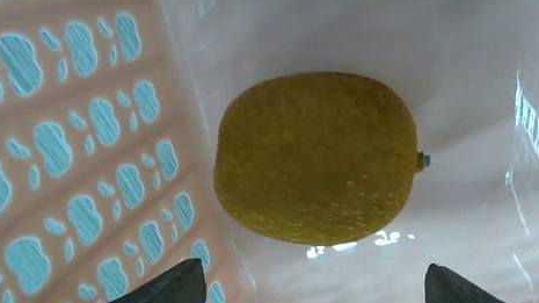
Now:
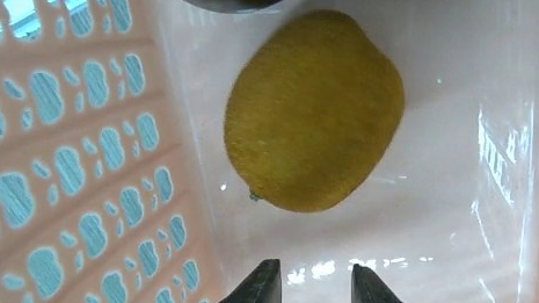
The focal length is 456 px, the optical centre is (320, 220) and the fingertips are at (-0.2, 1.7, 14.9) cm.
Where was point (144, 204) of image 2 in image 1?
[144, 183]
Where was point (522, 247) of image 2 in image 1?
out of view
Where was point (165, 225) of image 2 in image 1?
[169, 205]
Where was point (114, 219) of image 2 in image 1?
[109, 201]
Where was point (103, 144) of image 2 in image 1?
[94, 117]
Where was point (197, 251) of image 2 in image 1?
[207, 231]
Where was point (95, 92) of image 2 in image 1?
[81, 58]
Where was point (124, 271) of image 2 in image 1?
[123, 257]
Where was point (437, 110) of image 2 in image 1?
[467, 72]
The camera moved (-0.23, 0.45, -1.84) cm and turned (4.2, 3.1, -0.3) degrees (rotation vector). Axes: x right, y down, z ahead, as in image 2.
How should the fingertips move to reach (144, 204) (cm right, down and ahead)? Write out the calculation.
Same point in image 1: (144, 183)
Lens distortion: small
Corrected for the turn = (144, 183) rotated by (-4.2, -3.1, 0.3) degrees = (116, 215)
Disparity in x = 116 - 144 = -28 px
Pixels from centre = 116 - 320 = -204 px
Depth = (focal length * move right - pixels from centre * move ahead) / disparity = (456 * (-0.23) - (-204) * (-1.84)) / (-28) = (-104.88 - 375.36) / (-28) = -480.24 / (-28) = 17.2 cm
Right of the camera = (x - centre x) * depth / focal length = (144 - 320) * 17.2 / 456 = -6.6 cm
Down from the camera = (y - centre y) * depth / focal length = (204 - 220) * 17.2 / 456 = -0.6 cm
Offset = (right, down, depth) - fingertips = (-6.6, -0.6, 17.2) - (-0.2, 1.7, 14.9) = (-6.4, -2.3, 2.3) cm
Between the fingers? no
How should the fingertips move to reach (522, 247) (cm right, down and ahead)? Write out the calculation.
Same point in image 1: out of view, so can't triangulate
Depth by eye ~ 21.2 cm
Right of the camera = (x - centre x) * depth / focal length = (522 - 320) * 21.2 / 456 = 9.4 cm
Down from the camera = (y - centre y) * depth / focal length = (247 - 220) * 21.2 / 456 = 1.3 cm
Offset = (right, down, depth) - fingertips = (9.4, 1.3, 21.2) - (-0.2, 1.7, 14.9) = (9.6, -0.4, 6.3) cm
Between the fingers? no
